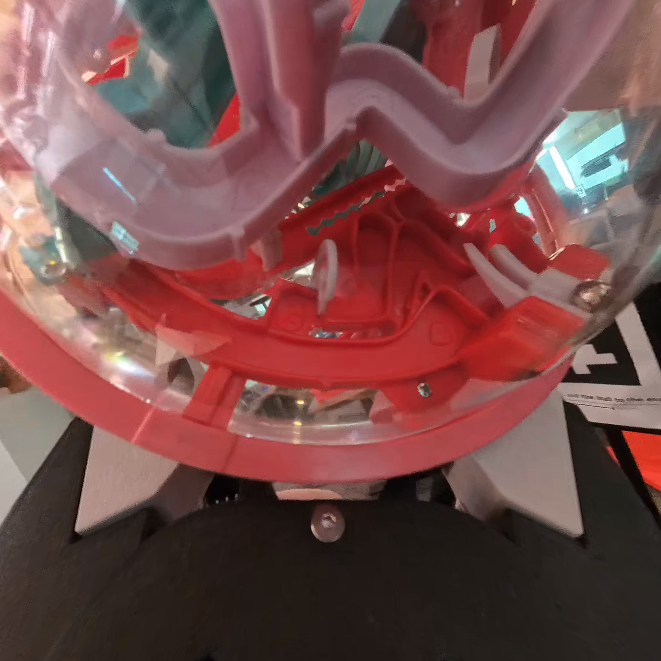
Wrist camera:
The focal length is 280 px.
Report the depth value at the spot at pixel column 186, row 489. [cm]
approx. 6 centimeters
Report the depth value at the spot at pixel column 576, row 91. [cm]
approx. 4 centimeters
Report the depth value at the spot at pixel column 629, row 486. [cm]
approx. 6 centimeters
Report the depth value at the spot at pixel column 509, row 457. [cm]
approx. 6 centimeters
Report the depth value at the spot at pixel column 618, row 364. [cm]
approx. 43 centimeters
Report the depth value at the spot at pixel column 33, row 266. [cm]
approx. 5 centimeters
